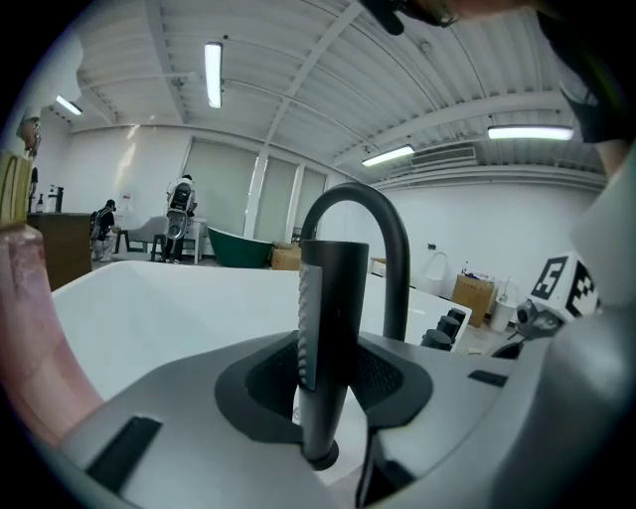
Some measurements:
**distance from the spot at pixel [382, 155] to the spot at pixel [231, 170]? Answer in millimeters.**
3118 millimeters

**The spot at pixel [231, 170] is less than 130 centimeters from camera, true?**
No

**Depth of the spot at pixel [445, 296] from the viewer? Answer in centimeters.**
252.3 centimeters

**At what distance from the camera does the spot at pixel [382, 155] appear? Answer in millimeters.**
2441 millimeters

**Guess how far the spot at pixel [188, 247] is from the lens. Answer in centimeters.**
214.5 centimeters

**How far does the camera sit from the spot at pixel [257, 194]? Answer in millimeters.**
3062 millimeters

